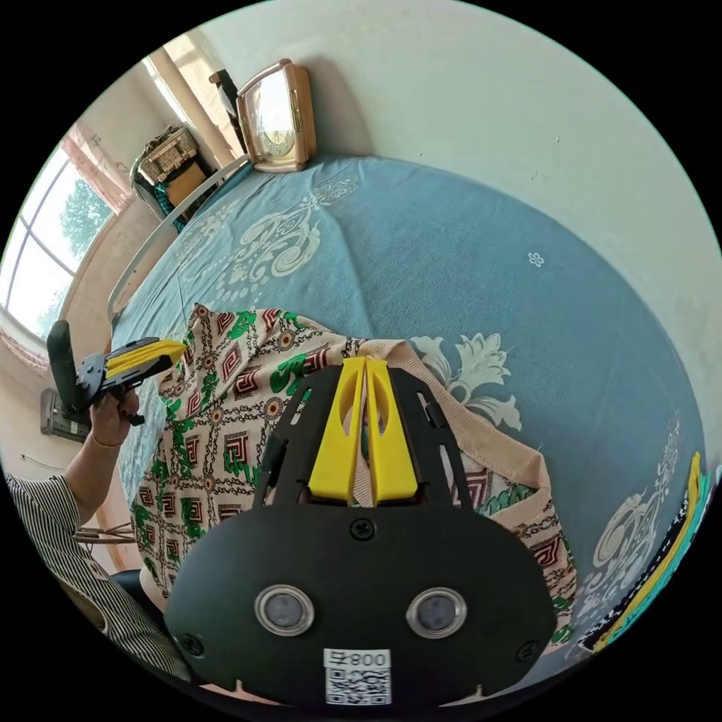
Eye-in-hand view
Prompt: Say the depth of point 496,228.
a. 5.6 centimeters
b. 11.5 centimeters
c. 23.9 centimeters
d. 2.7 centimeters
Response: c

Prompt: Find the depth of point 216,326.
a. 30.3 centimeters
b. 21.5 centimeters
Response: a

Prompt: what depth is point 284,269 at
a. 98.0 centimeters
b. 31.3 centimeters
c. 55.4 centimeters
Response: b

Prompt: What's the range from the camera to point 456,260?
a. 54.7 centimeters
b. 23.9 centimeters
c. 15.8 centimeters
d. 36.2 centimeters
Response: b

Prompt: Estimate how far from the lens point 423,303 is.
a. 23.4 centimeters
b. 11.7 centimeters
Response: a

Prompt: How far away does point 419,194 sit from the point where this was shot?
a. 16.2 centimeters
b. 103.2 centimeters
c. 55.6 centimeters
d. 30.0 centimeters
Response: d

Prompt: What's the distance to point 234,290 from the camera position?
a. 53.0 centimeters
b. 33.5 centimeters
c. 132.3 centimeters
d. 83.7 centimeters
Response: b

